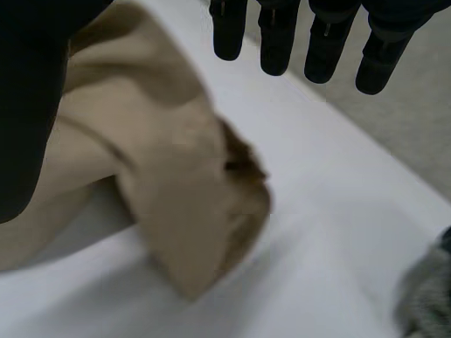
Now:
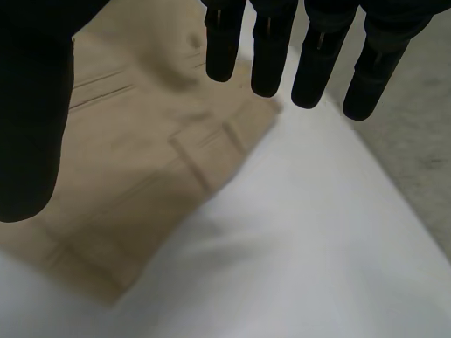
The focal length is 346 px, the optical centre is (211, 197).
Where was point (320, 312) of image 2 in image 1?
[279, 245]
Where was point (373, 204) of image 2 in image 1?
[317, 133]
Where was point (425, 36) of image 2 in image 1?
out of view
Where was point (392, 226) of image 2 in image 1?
[341, 148]
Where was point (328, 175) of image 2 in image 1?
[265, 118]
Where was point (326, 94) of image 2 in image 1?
[250, 40]
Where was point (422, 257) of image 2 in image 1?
[376, 168]
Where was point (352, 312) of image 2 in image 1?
[312, 236]
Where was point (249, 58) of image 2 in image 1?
[158, 25]
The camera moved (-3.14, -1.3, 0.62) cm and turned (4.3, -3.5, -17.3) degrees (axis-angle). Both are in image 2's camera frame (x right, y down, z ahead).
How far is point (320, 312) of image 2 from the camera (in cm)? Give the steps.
Match in image 1: (279, 245)
Lens distortion: small
With the camera's turn undone = (279, 245) rotated by (-4.3, 3.5, 17.3) degrees = (280, 294)
Disparity in x = 280 − 320 = -40 px
Pixels from centre = 280 − 211 = 69 px
Depth = (focal length × move right − pixels from centre × move ahead) / disparity = (346 × (-3.14) − 69 × 0.62) / (-40) = (-1086.44 − 42.78) / (-40) = -1129.22 / (-40) = 28.2 cm
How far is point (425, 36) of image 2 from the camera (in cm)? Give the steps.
Match in image 1: out of view, so can't triangulate
Estimated depth ≈ 58.7 cm
